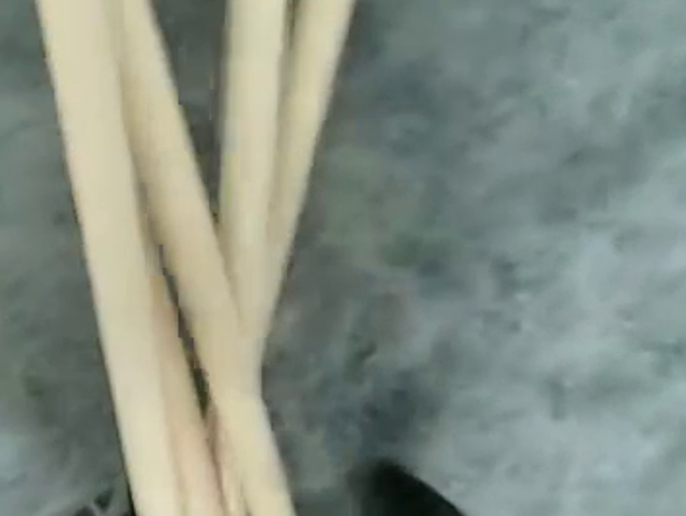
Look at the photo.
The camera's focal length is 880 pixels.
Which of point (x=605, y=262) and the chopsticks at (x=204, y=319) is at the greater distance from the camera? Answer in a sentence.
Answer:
That's point (x=605, y=262).
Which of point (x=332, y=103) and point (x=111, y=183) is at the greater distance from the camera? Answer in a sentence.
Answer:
That's point (x=332, y=103).
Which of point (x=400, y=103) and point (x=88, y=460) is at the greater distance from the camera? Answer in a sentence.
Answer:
That's point (x=88, y=460).
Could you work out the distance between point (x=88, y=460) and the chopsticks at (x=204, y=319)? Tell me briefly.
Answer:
Roughly 0.05 meters.
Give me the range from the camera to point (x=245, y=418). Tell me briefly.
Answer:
Looks like 0.11 meters.
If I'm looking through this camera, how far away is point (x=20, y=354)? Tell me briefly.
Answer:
Somewhere near 0.12 meters.
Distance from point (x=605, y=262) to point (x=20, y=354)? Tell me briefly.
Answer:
approx 0.08 meters
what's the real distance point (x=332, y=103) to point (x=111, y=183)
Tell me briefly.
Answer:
About 0.04 meters, straight-line.
